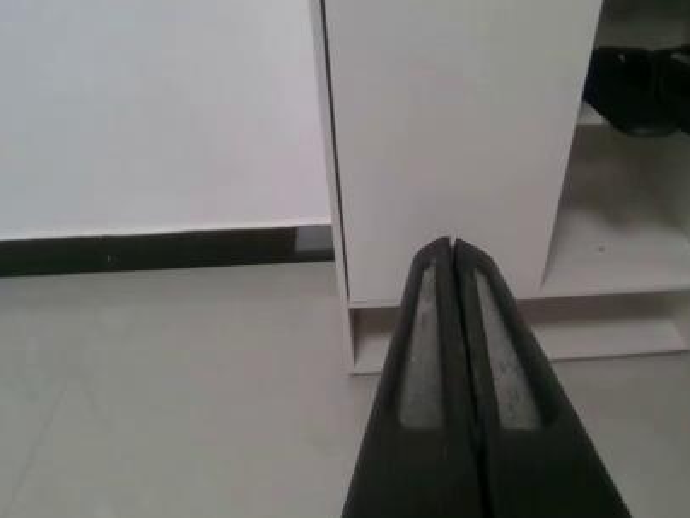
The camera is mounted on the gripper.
**Question:** I'm checking: the point at (x=43, y=178) further than 100 cm from the camera? (yes/no)
**Answer:** No.

**Question:** Find the distance between the point at (x=274, y=351) and the camera. Roughly is fine. Answer in a sentence.
**Answer:** The distance between the lens and the point at (x=274, y=351) is 80 cm.

**Question:** depth from camera for the point at (x=76, y=392)
Roughly is fine. Answer in a sentence.
**Answer:** The distance from the camera to the point at (x=76, y=392) is 78 cm.

